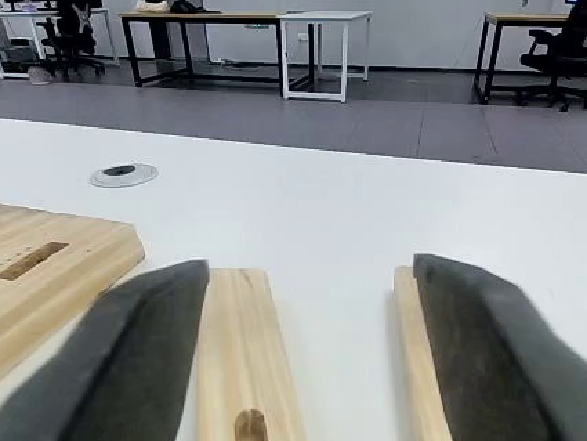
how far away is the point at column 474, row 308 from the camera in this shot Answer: 70 mm
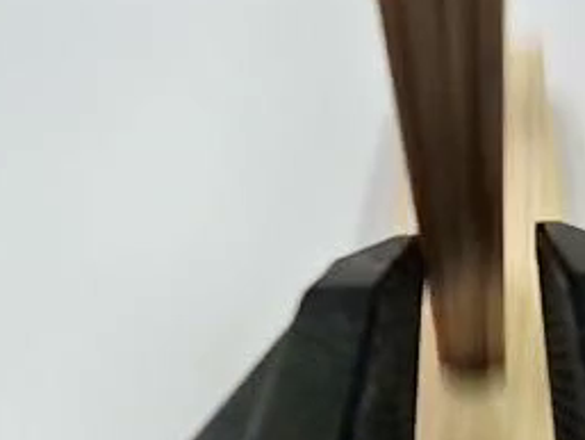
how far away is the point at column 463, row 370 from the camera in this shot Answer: 118 mm
